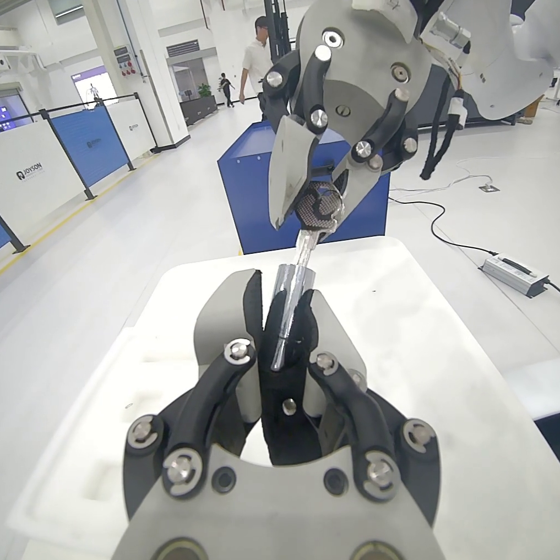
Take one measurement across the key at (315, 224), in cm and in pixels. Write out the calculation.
Physical size ≈ 2.1 cm
Edge pixels: (295, 212), (330, 233)
Apparent size = √((330 − 295)² + (233 − 212)²) = 41 px
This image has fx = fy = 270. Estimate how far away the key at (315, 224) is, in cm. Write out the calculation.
Distance = focal length × physical size / apparent size = 270 × 2.1 / 41 = 13.8 cm
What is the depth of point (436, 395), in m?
0.336
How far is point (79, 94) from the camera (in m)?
4.662
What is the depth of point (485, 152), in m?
2.761
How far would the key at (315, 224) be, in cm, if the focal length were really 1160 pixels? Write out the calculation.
Distance = focal length × physical size / apparent size = 1160 × 2.1 / 41 = 59.4 cm
